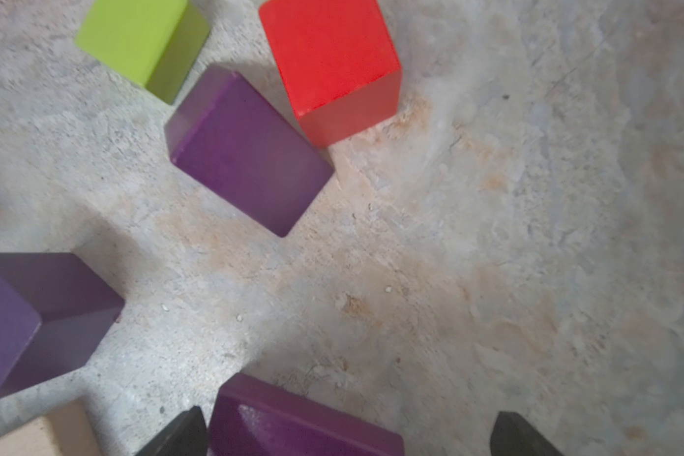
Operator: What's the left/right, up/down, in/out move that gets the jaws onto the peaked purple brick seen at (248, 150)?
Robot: left: 30 millimeters; up: 65 millimeters; forward: 33 millimeters
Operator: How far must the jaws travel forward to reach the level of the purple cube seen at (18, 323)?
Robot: 9 millimeters
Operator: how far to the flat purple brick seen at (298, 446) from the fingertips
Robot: 16 millimeters
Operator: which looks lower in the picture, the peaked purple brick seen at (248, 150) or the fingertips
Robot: the fingertips
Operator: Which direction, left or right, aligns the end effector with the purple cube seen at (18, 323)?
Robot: left
